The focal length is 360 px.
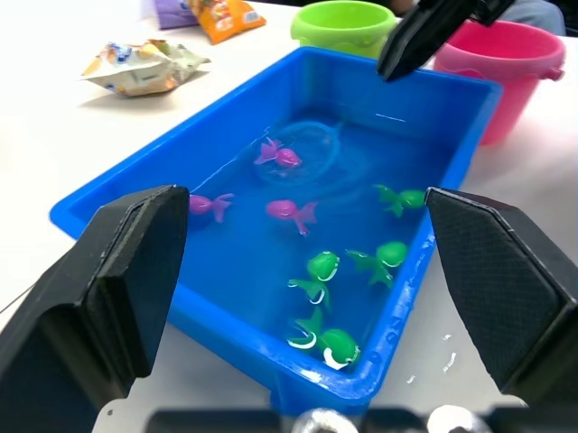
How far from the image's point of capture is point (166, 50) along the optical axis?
0.484m

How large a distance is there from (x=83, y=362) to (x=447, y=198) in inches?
3.35

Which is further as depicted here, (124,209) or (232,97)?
(232,97)

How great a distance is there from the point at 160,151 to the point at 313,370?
7.26 inches

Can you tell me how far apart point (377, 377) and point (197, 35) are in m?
0.713

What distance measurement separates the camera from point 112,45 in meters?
0.481

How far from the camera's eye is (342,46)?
1.234 feet

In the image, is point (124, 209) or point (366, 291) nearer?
point (124, 209)

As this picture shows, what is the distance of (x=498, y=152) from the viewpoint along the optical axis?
0.354 meters

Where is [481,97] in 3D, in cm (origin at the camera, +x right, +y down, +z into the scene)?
(17.3, -10.3, 30.9)

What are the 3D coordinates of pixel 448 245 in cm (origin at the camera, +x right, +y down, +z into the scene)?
(4.1, 0.8, 8.9)

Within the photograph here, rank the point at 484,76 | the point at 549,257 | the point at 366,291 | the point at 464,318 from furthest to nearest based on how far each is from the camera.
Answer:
the point at 484,76, the point at 366,291, the point at 464,318, the point at 549,257

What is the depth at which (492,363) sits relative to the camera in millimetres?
71

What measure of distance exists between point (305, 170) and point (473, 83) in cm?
16.4

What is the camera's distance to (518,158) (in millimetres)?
350

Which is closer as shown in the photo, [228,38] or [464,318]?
[464,318]

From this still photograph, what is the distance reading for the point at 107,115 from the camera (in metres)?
0.458

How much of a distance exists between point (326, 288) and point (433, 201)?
0.147 m

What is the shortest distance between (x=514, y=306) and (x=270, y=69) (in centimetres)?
31.3

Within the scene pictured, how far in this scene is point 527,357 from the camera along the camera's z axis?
6.2 cm

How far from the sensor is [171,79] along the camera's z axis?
48.1cm

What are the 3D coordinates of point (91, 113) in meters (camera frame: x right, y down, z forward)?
(-0.254, -0.133, 0.463)

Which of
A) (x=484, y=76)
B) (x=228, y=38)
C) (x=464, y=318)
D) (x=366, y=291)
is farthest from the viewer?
(x=228, y=38)
